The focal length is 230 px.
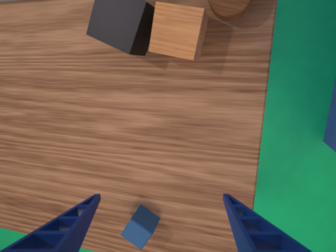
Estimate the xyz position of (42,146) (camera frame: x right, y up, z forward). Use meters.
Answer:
(-0.200, -0.032, 0.359)

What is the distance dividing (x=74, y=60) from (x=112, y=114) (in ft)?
0.290

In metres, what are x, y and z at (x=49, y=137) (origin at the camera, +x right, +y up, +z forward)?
(-0.185, -0.018, 0.351)

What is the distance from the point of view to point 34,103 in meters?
0.342

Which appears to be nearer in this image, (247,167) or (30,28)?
(247,167)

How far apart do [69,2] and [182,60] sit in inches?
6.48

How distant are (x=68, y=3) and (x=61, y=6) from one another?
1.1cm

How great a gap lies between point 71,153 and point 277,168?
3.232ft

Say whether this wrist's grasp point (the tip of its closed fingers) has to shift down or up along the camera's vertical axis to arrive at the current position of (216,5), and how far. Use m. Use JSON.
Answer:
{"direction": "up", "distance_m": 0.168}

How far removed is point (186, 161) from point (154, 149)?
0.045 metres

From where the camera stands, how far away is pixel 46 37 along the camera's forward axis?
12.06 inches

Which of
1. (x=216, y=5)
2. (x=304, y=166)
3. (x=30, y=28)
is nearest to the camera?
(x=216, y=5)

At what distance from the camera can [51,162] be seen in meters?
0.362

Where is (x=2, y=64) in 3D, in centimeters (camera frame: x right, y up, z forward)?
(-25.0, 9.3, 33.9)

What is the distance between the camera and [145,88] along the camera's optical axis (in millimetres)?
286

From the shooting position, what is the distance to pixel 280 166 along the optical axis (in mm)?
1051

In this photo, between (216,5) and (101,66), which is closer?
(216,5)

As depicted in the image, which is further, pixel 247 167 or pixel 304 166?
pixel 304 166

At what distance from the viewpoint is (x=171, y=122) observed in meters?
0.288

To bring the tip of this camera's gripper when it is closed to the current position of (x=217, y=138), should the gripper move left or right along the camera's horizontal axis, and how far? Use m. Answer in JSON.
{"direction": "right", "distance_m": 0.067}

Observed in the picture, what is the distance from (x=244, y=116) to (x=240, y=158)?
0.053 metres

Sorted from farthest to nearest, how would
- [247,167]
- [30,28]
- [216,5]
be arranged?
[30,28]
[247,167]
[216,5]

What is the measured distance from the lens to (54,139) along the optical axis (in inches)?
13.71

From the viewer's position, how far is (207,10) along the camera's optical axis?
243 mm

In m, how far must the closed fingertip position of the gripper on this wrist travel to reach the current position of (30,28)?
0.298

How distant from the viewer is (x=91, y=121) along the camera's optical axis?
1.054 feet

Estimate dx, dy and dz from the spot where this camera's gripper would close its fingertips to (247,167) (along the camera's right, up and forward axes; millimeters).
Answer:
(102, 3, 106)
